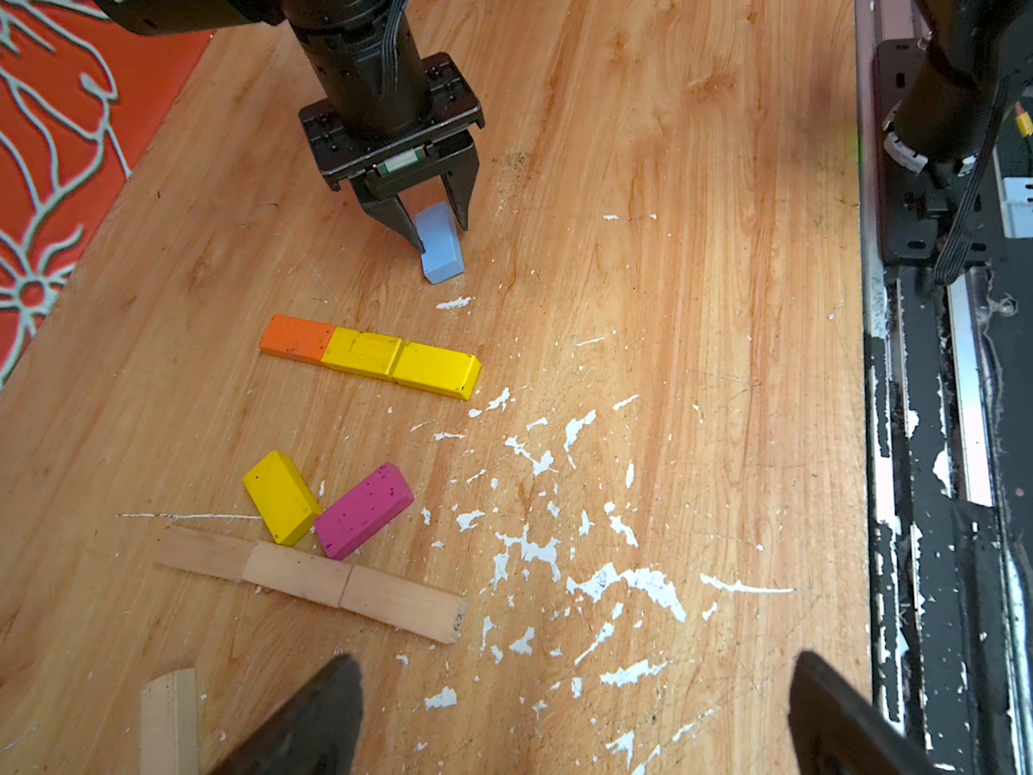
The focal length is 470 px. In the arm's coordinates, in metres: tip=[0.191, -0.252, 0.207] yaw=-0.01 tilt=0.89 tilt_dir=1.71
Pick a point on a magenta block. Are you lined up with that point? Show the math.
Magenta block: at (363, 509)
Going straight down, the gripper lands at: (637, 644)
Offset right in the image ~ -0.174 m
Offset up in the image ~ 0.076 m
Image right, in the arm's axes = (cos(yaw), sin(yaw)) = (cos(-0.01), sin(-0.01)) = (1.000, -0.010)
Image up, in the arm's axes = (-sin(yaw), cos(yaw)) = (0.010, 1.000)
Move = offset right * image right + offset up * image up = -0.174 * (1.000, -0.010) + 0.076 * (0.010, 1.000) = (-0.173, 0.078) m
New position = tip + move = (0.191, -0.252) + (-0.173, 0.078) = (0.018, -0.174) m
Distance to move = sqrt((-0.173)**2 + 0.078**2) = 0.190 m
Lined up (within 0.02 m)? 0.190 >= 0.02, so no
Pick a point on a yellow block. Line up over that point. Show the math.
Yellow block: at (282, 497)
Going straight down, the gripper lands at: (637, 644)
Offset right in the image ~ -0.237 m
Offset up in the image ~ 0.087 m
Image right, in the arm's axes = (cos(yaw), sin(yaw)) = (cos(-0.01), sin(-0.01)) = (1.000, -0.010)
Image up, in the arm's axes = (-sin(yaw), cos(yaw)) = (0.010, 1.000)
Move = offset right * image right + offset up * image up = -0.237 * (1.000, -0.010) + 0.087 * (0.010, 1.000) = (-0.236, 0.089) m
New position = tip + move = (0.191, -0.252) + (-0.236, 0.089) = (-0.045, -0.163) m
Distance to move = sqrt((-0.236)**2 + 0.089**2) = 0.252 m
Already lined up (within 0.02 m)? 0.252 >= 0.02, so no
